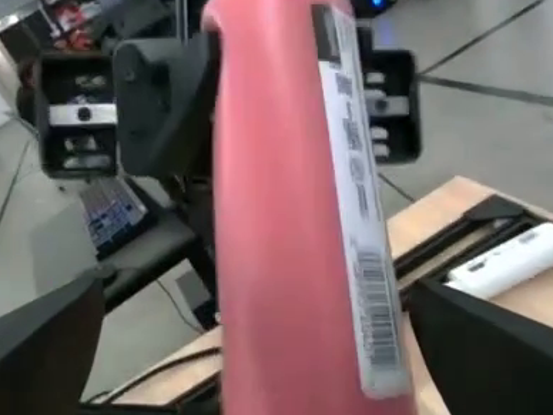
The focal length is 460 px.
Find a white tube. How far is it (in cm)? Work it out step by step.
Pixel: (533, 251)
Edge pixels: (500, 244), (519, 282)
Span in the image = sqrt((519 - 500)**2 + (282 - 244)**2) = 42 px
Actual span ~ 5.0 cm
Distance = focal length * actual span / span in the image = 460 * 5.0 / 42 = 54.8 cm
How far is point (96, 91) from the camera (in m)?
0.212
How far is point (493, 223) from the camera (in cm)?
64.9
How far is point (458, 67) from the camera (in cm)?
292.4
